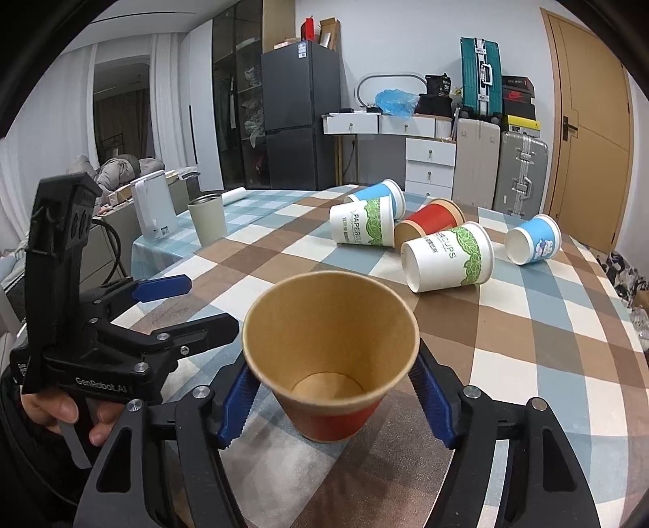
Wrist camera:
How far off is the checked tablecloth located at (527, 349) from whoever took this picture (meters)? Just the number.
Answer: 0.171
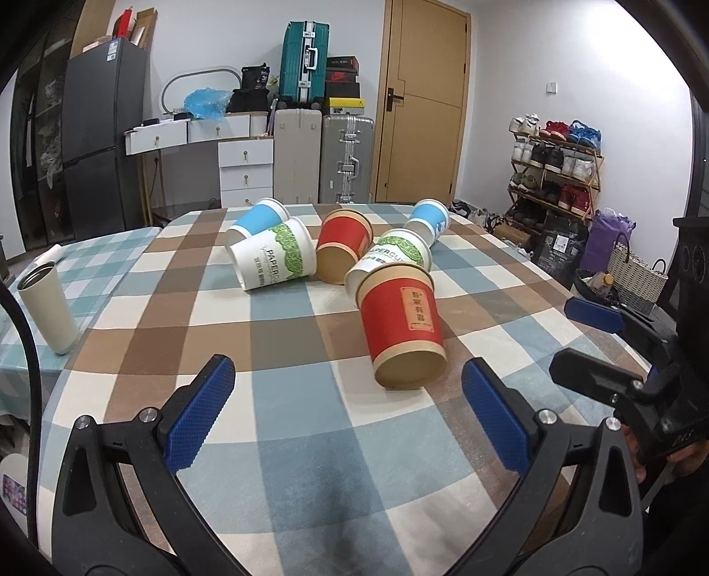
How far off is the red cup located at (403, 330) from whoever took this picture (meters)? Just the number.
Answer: 0.181
